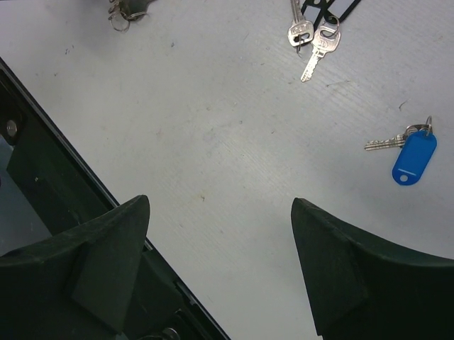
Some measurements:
What's the range from the camera to the blue key at pixel x=420, y=145 in mm? Answer: 234 mm
so is the blue key at pixel x=420, y=145 left of the tool tip or what Answer: No
